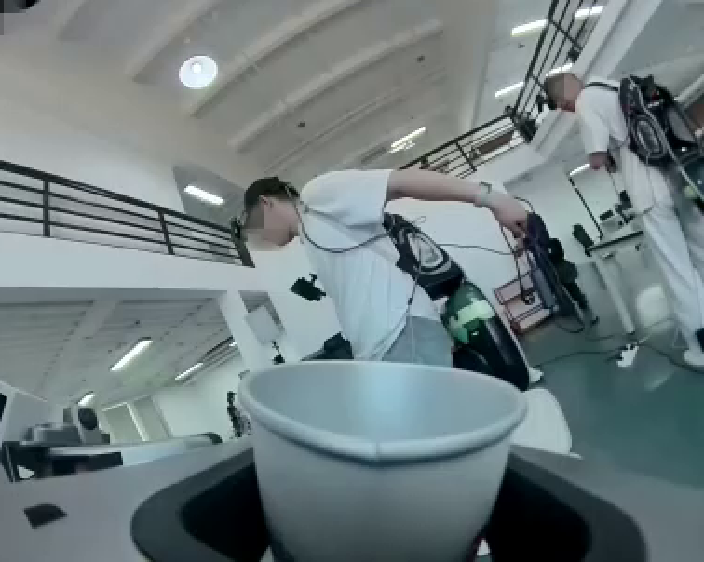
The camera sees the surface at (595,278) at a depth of 3.32 m.
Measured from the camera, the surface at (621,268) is 2.88 m away.
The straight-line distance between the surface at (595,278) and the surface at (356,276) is 4.37 m.
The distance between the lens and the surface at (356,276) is 0.82 m.
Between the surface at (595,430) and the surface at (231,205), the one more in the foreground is the surface at (595,430).
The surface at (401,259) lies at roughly 0.83 m from the camera.
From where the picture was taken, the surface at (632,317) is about 1.62 m away.
